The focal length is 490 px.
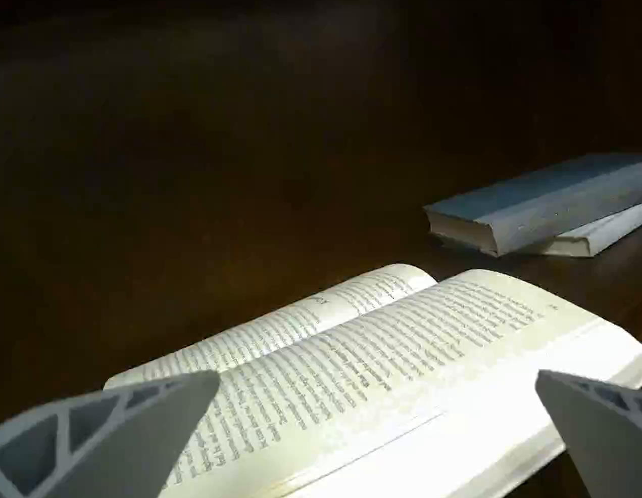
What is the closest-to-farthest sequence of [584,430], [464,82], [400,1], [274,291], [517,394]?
[584,430] → [517,394] → [274,291] → [400,1] → [464,82]

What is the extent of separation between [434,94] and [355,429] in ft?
1.551

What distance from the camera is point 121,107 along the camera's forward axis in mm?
416

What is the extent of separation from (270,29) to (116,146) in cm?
18.6

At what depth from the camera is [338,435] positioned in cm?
18.4

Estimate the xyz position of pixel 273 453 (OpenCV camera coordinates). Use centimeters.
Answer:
(-1.8, 7.6, 18.1)

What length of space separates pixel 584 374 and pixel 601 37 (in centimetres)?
51.1

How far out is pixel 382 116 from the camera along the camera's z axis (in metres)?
0.535

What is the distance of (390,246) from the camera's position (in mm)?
548

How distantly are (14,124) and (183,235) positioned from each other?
0.162 meters

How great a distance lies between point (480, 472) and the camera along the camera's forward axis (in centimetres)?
16.5

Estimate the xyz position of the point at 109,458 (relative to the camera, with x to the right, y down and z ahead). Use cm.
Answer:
(-3.4, 3.3, 7.7)

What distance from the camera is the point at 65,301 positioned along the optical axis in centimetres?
40.4

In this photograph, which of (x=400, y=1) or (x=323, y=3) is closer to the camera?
(x=323, y=3)

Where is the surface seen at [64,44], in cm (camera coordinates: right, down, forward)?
(-21.3, -16.6, 39.2)

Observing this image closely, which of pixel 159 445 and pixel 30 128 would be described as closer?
pixel 159 445

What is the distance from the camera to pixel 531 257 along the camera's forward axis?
43.0 cm

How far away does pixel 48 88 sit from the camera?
0.390 m

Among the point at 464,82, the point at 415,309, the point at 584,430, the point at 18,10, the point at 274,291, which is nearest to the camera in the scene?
the point at 584,430

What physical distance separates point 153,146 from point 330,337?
268mm

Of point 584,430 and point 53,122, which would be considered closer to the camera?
point 584,430

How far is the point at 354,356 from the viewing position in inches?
9.01

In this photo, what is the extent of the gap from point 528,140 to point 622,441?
0.643 m
